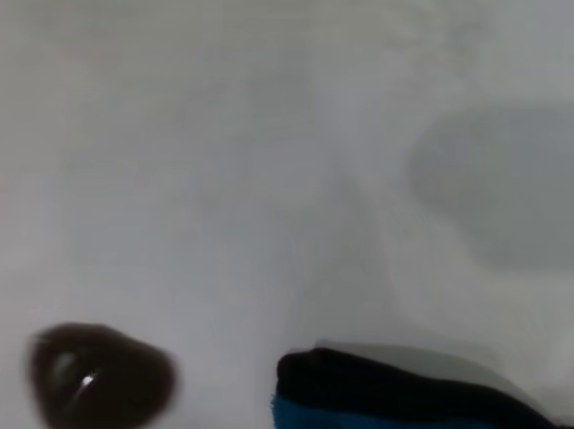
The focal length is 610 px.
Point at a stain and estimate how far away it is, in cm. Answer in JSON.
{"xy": [101, 382], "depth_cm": 20.1}
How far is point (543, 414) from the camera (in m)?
0.199
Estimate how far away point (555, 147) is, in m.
0.207
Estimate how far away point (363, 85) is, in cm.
20.7
